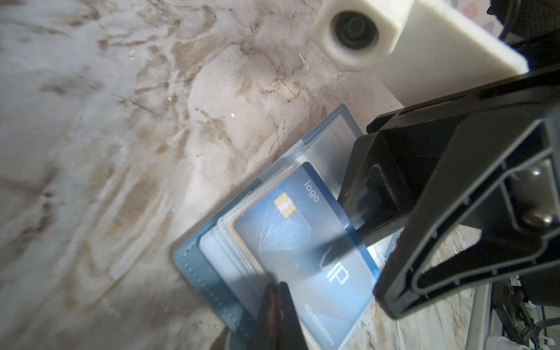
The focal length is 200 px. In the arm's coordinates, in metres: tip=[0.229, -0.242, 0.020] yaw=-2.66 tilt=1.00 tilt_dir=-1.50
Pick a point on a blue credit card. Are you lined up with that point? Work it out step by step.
Blue credit card: at (302, 242)
Going straight down, the gripper lands at: (266, 291)
Offset right in the image ~ 0.010 m
Offset up in the image ~ 0.022 m
Image right, in the arm's axes = (cos(yaw), sin(yaw)) = (cos(-2.66), sin(-2.66)) = (-0.886, -0.463)
Image up, in the arm's axes = (-sin(yaw), cos(yaw)) = (0.463, -0.886)
Move = offset right * image right + offset up * image up = 0.010 * (-0.886, -0.463) + 0.022 * (0.463, -0.886) = (0.001, -0.024) m
Target = tip + move = (0.229, -0.242) + (0.001, -0.024) = (0.230, -0.266) m
Distance to move = sqrt(0.001**2 + (-0.024)**2) = 0.024 m
Lined up (within 0.02 m)? 0.024 >= 0.02, so no
